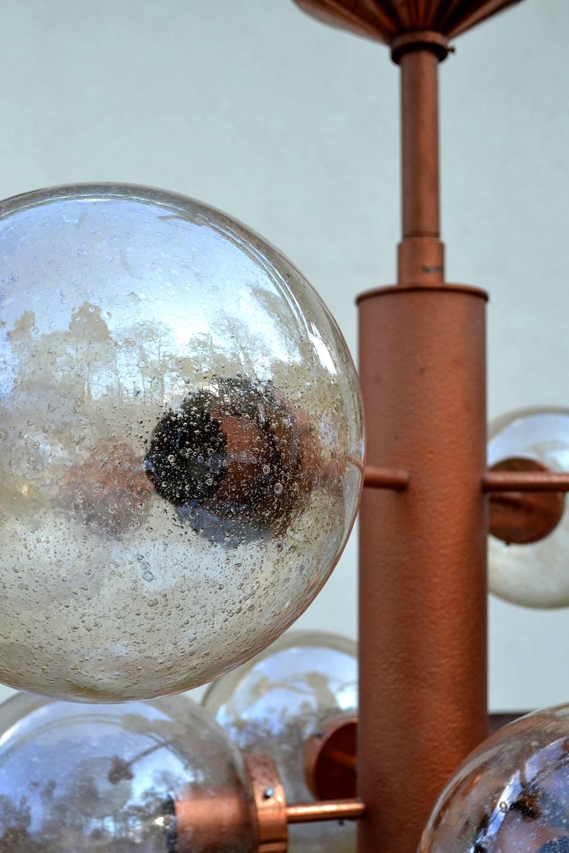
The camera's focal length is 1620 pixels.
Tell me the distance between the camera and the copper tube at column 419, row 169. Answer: It's about 35.6 inches away.
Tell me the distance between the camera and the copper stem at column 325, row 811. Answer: It's about 33.2 inches away.
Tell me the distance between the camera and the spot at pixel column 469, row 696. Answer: It's about 34.8 inches away.
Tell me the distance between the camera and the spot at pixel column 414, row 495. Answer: It's about 34.5 inches away.
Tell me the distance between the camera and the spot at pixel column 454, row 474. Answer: It's about 34.6 inches away.
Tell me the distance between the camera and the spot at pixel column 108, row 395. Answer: It's about 23.6 inches away.
